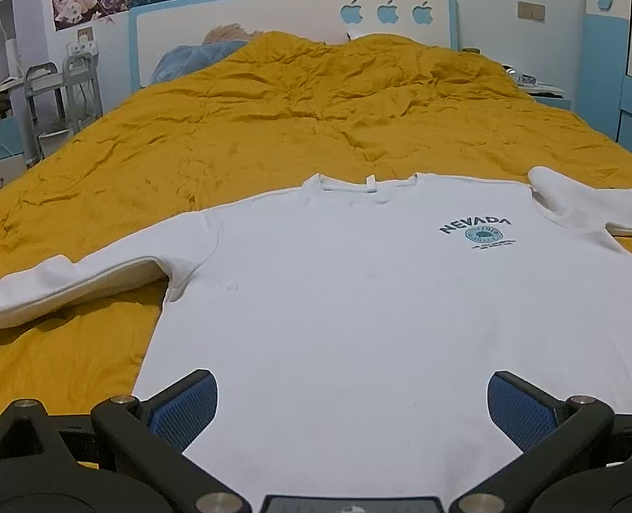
Q1. In three-dimensional space, how far apart are the white long-sleeved sweatshirt near <350, 300> and pixel <562, 167> in centimetres?
A1. 53.9 centimetres

Q2. In three-dimensional space, how far apart are the quilt near <290, 127> and pixel <150, 387> in centimetres?
A2. 86.7 centimetres

Q3. In three-dimensional space, how far apart are pixel <566, 416> and pixel <225, 315> in centimetres?
A3. 32.3 centimetres

Q4. In three-dimensional space, how far apart are pixel <81, 12> and pixel <126, 411> in centimetres?
A4. 237.8 centimetres

Q5. depth of pixel <81, 12> relative to pixel <126, 411>, how much more
Use centimetres.
A5. 166.3 centimetres

